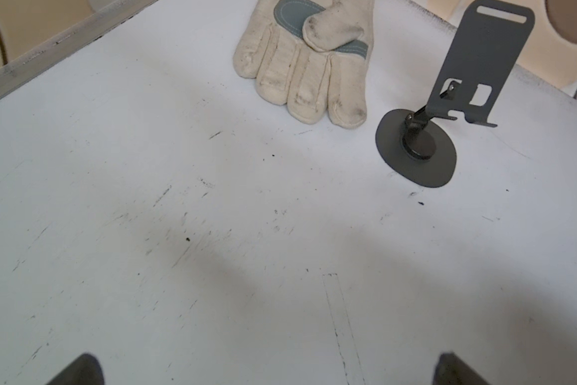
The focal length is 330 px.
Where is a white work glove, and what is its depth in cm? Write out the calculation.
Location: (306, 58)
Opposite edges: (248, 23), (369, 54)
Size in pixels = sqrt((369 - 248)^2 + (54 - 23)^2) = 125 px
Actual size: about 13.1 cm
Distance from the camera = focal length * actual size / size in pixels = 330 * 13.1 / 125 = 34.6 cm
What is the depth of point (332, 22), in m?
0.352
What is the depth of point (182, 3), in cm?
35.7
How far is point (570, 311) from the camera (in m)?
0.275
